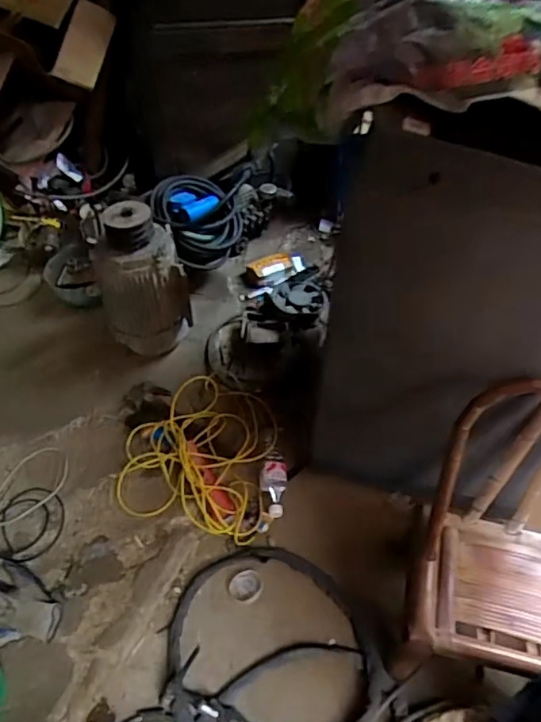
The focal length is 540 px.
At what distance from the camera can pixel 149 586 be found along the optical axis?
1.105 m

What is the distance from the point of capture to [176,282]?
3.981 feet

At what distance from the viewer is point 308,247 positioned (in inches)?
65.14

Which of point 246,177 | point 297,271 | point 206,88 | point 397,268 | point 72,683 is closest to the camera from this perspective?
point 397,268

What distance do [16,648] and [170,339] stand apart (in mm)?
709

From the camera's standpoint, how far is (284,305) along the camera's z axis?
57.27 inches

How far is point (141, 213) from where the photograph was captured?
3.589 ft

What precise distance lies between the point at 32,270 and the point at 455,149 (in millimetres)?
1104

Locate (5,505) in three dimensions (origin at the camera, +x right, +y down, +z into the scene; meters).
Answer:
(-0.554, 0.302, 1.135)

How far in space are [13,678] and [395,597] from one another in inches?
29.55

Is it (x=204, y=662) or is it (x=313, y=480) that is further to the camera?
(x=313, y=480)

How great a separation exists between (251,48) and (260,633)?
119.3 cm

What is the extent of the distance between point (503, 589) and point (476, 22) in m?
0.913

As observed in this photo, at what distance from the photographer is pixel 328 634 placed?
3.695ft

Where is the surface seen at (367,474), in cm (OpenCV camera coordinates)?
(23.9, 27.9, 133.6)

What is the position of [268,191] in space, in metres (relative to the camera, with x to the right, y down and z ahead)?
(-0.005, -0.457, 1.470)

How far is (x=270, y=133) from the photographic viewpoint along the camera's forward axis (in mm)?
839

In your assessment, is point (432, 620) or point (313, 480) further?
point (313, 480)

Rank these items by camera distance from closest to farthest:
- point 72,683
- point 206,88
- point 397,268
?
point 397,268 < point 72,683 < point 206,88

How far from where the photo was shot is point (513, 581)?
39.92 inches

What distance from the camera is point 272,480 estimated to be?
127.5 centimetres

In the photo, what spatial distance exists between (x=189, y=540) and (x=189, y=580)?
0.272ft

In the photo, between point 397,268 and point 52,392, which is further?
point 52,392
